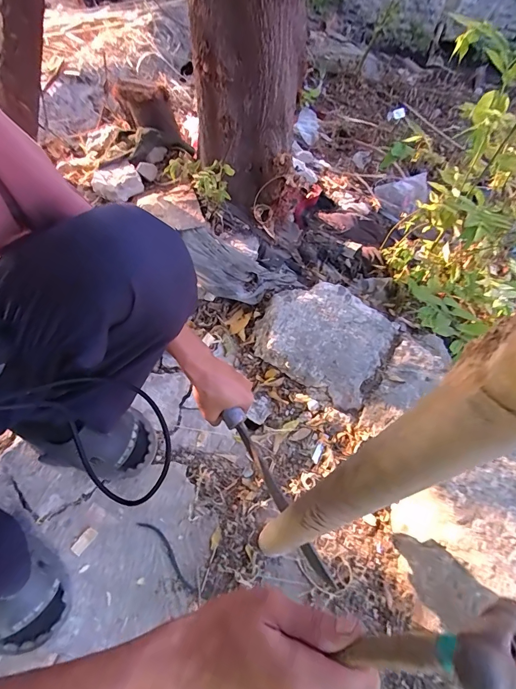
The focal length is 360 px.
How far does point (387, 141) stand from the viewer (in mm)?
2046

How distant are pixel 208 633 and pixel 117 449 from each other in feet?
1.401

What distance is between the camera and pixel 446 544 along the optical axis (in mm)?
627

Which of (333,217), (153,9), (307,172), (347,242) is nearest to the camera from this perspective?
(347,242)

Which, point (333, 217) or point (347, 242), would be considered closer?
point (347, 242)

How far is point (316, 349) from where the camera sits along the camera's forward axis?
0.756 meters

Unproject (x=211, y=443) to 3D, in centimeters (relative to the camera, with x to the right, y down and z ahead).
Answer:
(-9.4, 20.0, 73.7)

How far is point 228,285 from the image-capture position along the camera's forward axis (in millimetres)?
783

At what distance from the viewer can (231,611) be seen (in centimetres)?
26.8

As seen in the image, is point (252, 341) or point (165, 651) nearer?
point (165, 651)

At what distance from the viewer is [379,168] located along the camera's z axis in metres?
1.971

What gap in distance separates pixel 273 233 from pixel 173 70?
5.142ft

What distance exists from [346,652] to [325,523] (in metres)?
0.158

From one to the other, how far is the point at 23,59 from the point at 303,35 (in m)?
0.553

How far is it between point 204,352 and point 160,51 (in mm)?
2036

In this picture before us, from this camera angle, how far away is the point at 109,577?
0.603 meters

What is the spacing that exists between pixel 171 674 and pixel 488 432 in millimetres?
268

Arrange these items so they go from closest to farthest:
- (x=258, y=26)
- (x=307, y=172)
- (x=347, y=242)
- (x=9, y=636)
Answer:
(x=9, y=636) → (x=258, y=26) → (x=347, y=242) → (x=307, y=172)

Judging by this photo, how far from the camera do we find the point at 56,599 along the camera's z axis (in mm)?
554

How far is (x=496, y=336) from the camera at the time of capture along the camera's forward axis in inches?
6.76

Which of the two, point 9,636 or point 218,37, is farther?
point 218,37

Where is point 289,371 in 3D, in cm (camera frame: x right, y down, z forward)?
(6.7, 5.6, 77.9)

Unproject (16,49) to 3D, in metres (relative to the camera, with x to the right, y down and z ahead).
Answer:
(-0.464, -0.567, 0.699)
